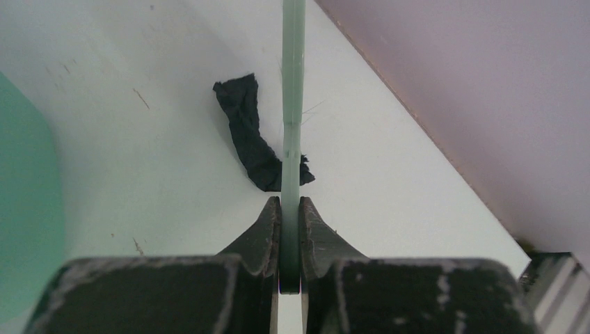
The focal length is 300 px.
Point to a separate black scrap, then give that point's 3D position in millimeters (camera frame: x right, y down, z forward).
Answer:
[254, 139], at (-40, -27, 287)

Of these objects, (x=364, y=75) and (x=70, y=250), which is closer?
(x=70, y=250)

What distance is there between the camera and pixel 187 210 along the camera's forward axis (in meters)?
0.259

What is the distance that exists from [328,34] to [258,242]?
0.329 m

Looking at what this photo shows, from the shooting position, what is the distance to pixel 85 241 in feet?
0.761

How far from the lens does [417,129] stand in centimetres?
35.0

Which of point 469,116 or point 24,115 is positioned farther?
point 469,116

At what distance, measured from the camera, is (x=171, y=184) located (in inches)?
10.30

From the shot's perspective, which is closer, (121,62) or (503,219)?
(121,62)

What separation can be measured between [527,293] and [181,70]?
44.4cm

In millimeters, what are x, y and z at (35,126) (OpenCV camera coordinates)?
(-218, -34, 247)

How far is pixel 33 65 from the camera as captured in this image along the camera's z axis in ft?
0.858

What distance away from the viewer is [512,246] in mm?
340

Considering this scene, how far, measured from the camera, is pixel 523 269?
33.5 centimetres

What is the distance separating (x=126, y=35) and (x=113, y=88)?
0.060 meters

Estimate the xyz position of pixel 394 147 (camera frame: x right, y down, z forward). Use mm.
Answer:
(109, -23, 334)

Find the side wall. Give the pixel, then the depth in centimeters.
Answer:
[473,83], 32.9 centimeters

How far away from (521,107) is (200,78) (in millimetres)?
329

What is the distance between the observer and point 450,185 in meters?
0.340
